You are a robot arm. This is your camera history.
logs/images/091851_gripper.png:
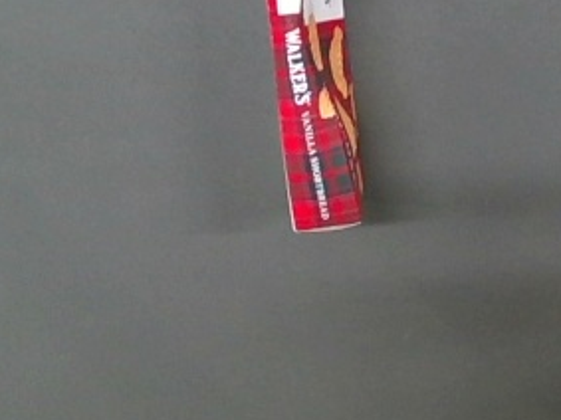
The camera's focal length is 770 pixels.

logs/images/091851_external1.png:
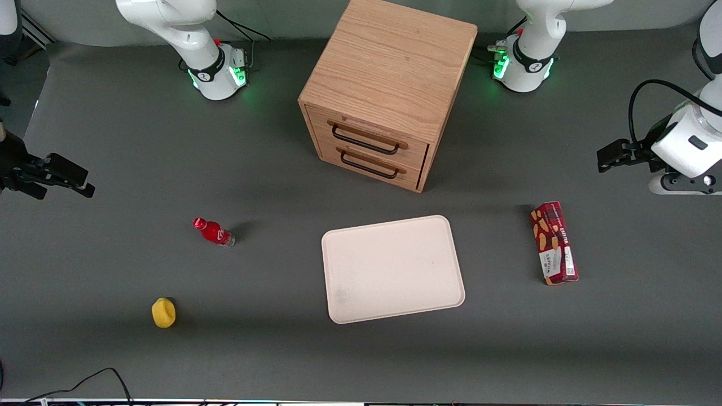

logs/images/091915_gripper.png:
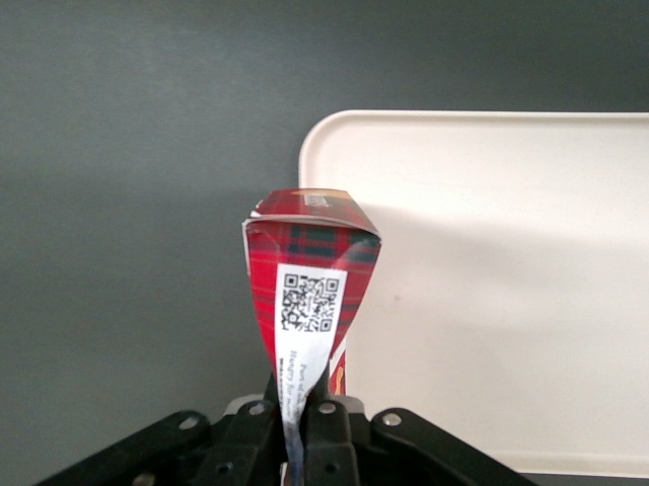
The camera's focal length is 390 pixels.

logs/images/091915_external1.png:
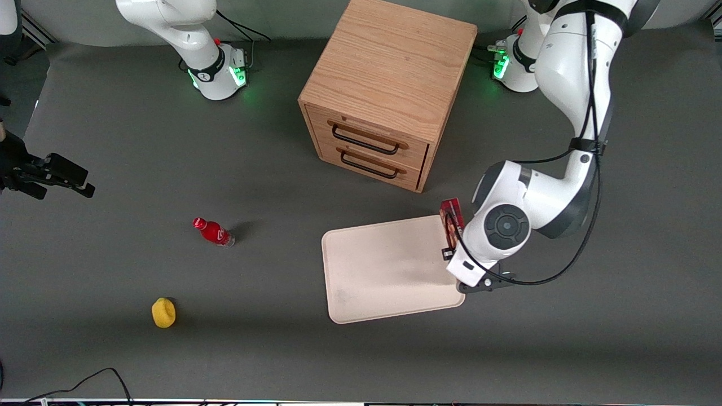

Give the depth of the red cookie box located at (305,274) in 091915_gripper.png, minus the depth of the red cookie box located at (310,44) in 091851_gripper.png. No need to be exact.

-32 centimeters

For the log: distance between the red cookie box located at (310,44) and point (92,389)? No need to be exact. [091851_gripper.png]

About 34 centimeters

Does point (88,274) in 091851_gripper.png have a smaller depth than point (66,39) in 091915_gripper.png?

No

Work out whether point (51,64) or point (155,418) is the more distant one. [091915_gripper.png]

Point (155,418)

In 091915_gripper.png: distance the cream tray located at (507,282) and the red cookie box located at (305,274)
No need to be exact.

About 21 centimeters

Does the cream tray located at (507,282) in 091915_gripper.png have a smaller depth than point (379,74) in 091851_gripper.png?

Yes

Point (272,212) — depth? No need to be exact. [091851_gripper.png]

About 57 centimeters

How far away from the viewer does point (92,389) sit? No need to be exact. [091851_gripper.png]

About 62 centimeters

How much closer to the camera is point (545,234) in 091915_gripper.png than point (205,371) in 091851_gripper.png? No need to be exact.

33 centimeters

